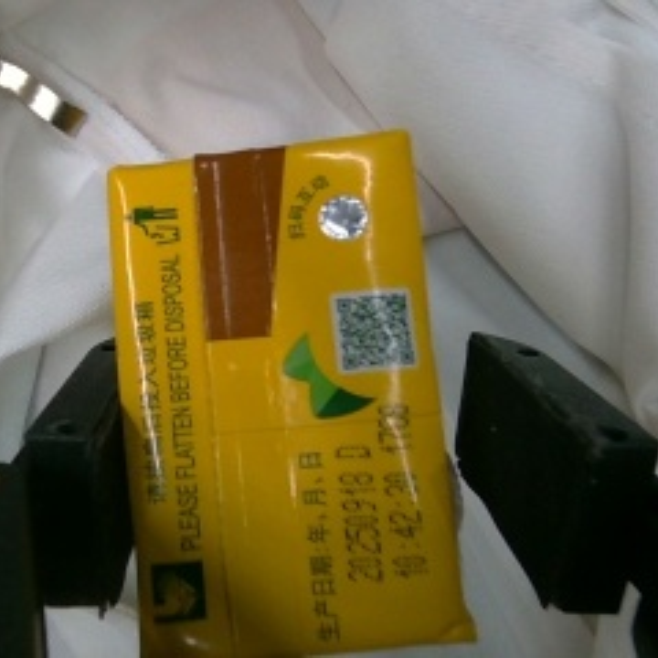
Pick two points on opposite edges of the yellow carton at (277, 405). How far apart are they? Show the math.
True span ≈ 3.7 cm
Opposite edges: (127, 425), (437, 385)
Span in pixels = √((437 - 127)² + (425 - 385)²) = 313 px
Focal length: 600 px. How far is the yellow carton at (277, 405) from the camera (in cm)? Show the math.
Distance from the camera = focal length × true span / span in pixels = 600 × 3.7 / 313 = 7.1 cm
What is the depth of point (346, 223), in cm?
7.5
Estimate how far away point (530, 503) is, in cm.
7.7
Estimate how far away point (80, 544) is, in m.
0.066
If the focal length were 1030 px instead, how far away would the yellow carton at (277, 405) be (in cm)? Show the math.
Distance from the camera = focal length × true span / span in pixels = 1030 × 3.7 / 313 = 12.2 cm
